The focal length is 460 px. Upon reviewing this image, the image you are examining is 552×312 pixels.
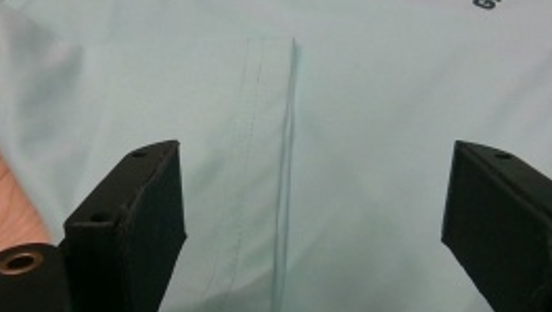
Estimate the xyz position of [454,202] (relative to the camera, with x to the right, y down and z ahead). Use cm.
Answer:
(3.8, 1.0, 9.5)

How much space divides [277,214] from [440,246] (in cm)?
5.2

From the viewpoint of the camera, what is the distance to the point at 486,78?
0.174 meters

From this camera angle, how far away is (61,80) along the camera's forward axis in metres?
0.182

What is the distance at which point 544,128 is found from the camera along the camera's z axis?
161 millimetres

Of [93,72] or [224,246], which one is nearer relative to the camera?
[224,246]

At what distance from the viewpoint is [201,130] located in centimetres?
16.7

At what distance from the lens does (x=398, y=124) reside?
0.540 feet

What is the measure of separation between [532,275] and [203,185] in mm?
106

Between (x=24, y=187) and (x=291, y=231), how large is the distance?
9.1cm

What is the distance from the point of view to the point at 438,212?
146 millimetres

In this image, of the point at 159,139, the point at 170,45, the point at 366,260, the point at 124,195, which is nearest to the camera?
the point at 124,195

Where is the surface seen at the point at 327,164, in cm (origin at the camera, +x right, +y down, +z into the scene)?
(1.8, 0.3, 15.7)

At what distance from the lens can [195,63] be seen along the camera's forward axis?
0.602 ft

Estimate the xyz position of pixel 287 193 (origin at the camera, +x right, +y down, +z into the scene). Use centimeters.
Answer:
(0.4, 1.3, 15.2)

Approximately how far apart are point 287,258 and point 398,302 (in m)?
0.035

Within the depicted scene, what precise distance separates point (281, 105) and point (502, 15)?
0.104 m

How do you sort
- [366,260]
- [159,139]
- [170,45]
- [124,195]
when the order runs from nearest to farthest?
[124,195], [366,260], [159,139], [170,45]

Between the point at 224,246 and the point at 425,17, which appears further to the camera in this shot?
the point at 425,17

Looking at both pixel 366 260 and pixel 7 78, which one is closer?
pixel 366 260

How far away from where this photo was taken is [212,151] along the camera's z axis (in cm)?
16.2

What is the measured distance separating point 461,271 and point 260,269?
0.061 metres

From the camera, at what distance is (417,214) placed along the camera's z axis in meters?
0.146
